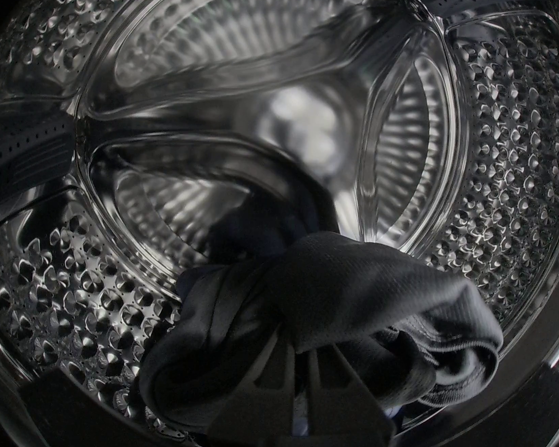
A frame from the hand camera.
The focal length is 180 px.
If I'm looking through this camera, how far away is the point at column 249, row 93? Round it.
Answer:
12 cm.
Nearer to camera: the point at column 146, row 141, or the point at column 189, row 90?
Answer:
The point at column 189, row 90.
Straight-line distance, the point at column 146, row 141 to the point at column 169, row 95? Round it.
Answer:
5 cm.
What's the distance from my viewpoint to the point at column 169, row 143? Round it.
Answer:
14 cm.
